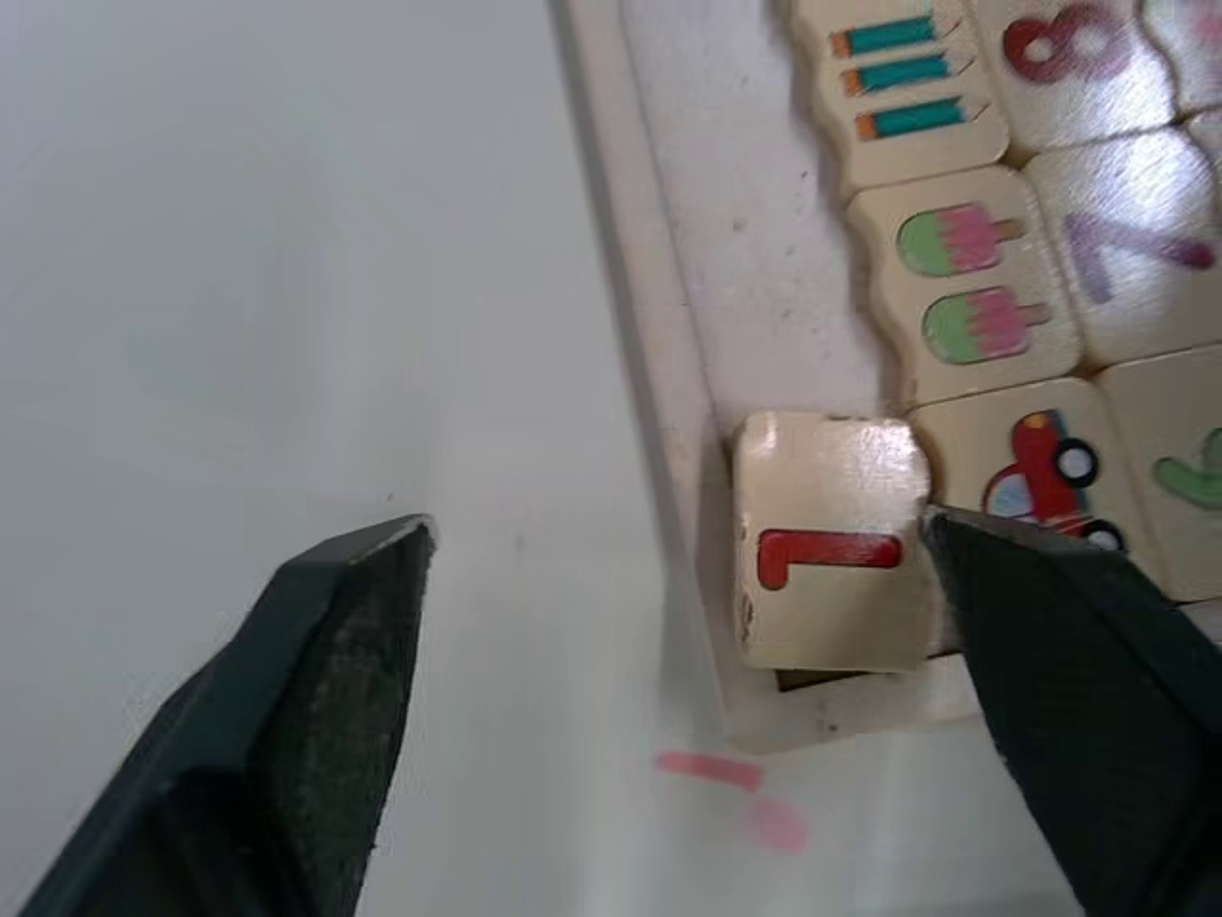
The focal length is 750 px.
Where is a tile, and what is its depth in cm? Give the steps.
Pixel: (833, 591)
Edges: (834, 419), (834, 669)
Size in pixels = 669 - 419 = 250 px
Real size: about 3.6 cm
Distance from the camera = focal length * real size / size in pixels = 750 * 3.6 / 250 = 10.8 cm
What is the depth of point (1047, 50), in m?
0.122
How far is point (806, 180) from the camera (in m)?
0.120
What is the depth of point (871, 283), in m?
0.116
